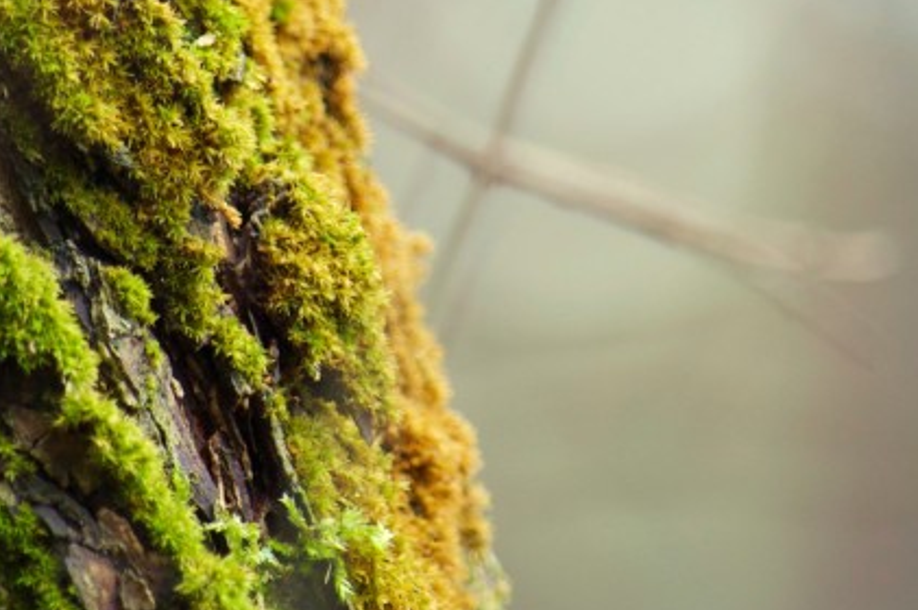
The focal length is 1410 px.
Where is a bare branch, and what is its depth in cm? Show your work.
Pixel: (644, 203)
Opposite edges: (365, 103), (888, 273)
Apparent size = √((888 − 365)² + (273 − 103)²) = 550 px
Real size ≈ 14.0 cm
Distance from the camera = focal length × real size / apparent size = 1410 × 14.0 / 550 = 35.9 cm
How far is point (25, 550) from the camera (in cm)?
16.4
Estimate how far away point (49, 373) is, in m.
0.168
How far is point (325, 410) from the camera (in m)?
0.194
